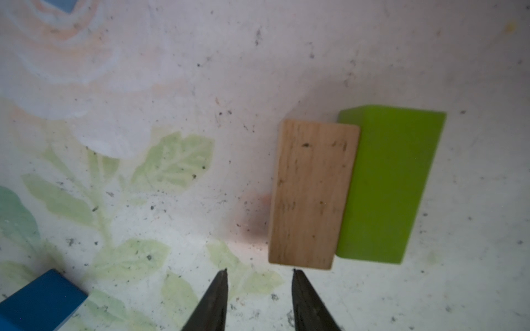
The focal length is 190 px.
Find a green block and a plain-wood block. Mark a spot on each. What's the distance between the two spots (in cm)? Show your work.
Green block: at (400, 132), depth ≈ 6.8 cm
Plain-wood block: at (317, 147), depth ≈ 7.0 cm
Offset in the image plane ≈ 3.0 cm
Depth offset = 7.0 - 6.8 = 0.2 cm
Distance = √(offset in the image plane² + depth offset²) = √(3.0² + 0.2²) = 3.0 cm
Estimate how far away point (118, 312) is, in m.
0.134
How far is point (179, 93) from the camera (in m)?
0.097
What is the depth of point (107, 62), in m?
0.095
